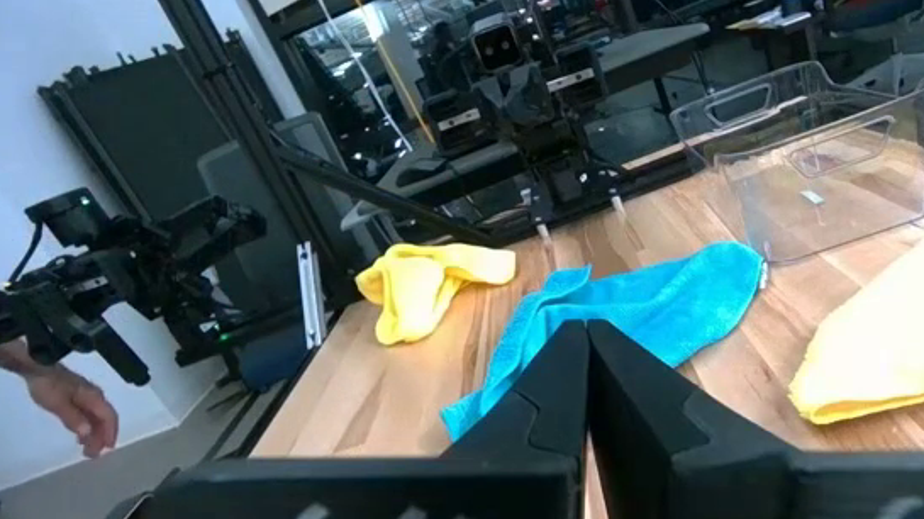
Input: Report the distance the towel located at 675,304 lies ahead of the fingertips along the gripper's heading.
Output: That'd be 0.306m.
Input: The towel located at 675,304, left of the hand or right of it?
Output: Looks like right.
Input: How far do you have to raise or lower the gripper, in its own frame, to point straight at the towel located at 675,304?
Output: The gripper should go 0.141m down.
